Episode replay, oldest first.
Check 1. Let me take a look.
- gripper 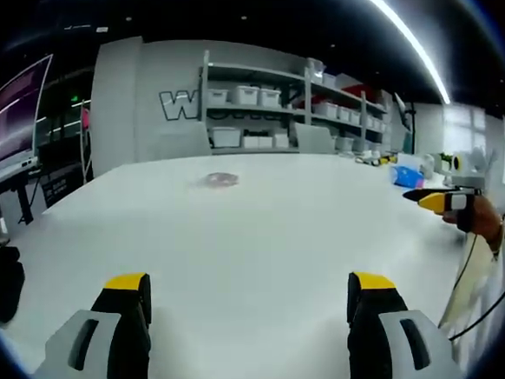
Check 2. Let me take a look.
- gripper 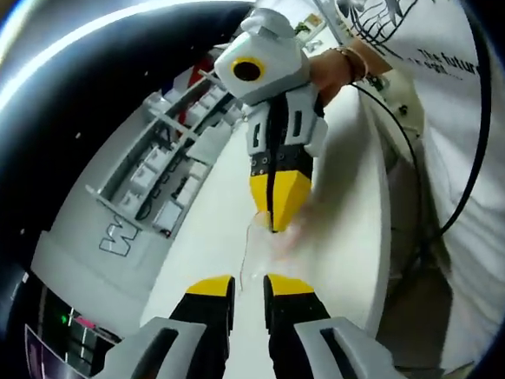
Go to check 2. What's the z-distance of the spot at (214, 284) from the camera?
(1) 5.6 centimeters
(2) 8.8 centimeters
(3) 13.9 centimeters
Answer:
2
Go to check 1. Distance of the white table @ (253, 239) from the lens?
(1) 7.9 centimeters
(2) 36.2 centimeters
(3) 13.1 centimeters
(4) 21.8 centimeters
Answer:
4
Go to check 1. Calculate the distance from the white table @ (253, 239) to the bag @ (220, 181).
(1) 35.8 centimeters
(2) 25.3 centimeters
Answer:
2
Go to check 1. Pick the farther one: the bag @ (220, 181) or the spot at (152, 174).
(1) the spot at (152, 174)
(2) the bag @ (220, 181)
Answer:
1
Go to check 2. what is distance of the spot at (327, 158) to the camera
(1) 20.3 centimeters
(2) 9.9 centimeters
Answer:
1
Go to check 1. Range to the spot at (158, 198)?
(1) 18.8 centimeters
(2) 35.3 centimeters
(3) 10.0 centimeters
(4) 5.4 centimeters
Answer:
2
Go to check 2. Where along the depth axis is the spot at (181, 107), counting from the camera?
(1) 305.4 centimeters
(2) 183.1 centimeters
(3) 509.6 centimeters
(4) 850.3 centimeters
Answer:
1
